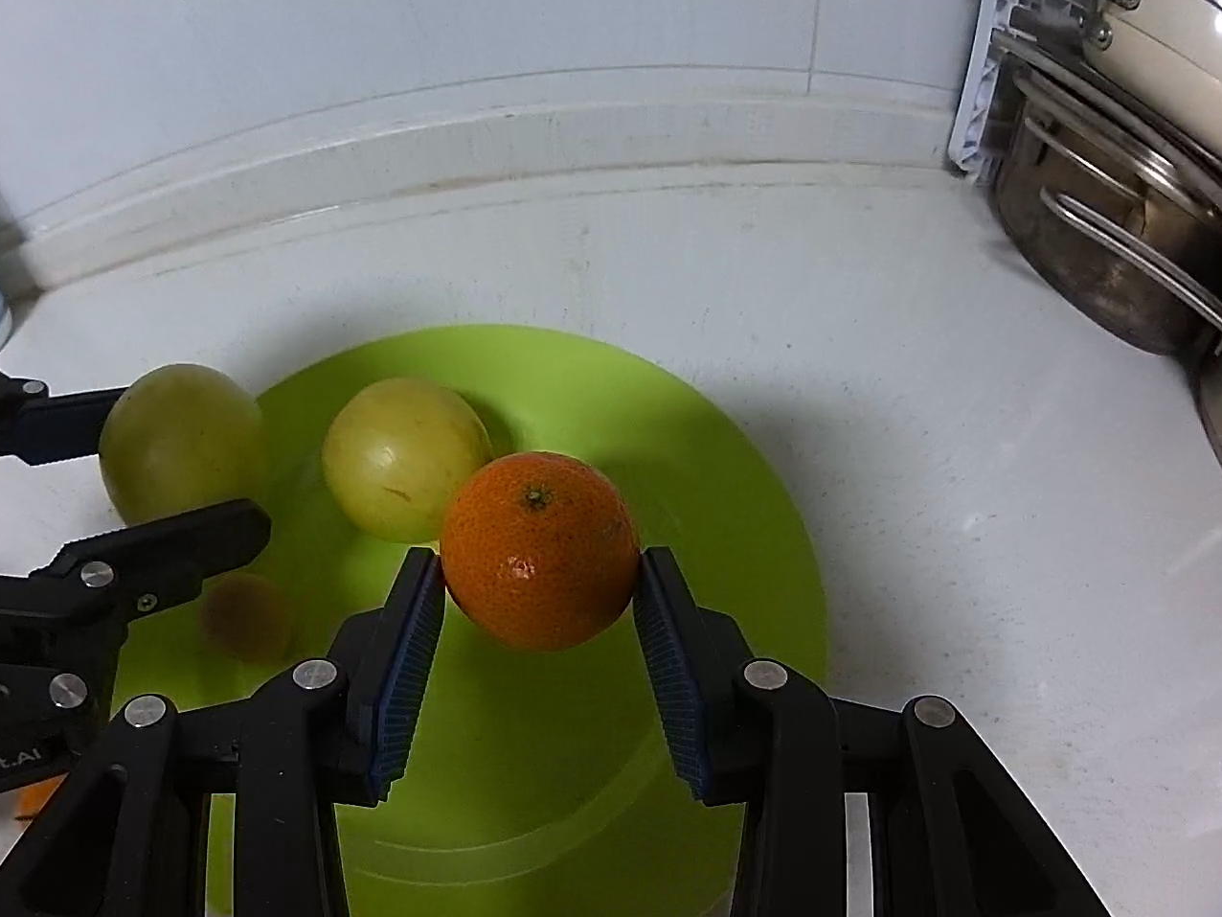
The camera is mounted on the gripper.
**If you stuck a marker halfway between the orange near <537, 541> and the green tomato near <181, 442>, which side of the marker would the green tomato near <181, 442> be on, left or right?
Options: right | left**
left

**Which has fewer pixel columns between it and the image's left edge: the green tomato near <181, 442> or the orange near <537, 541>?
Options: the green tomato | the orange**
the green tomato

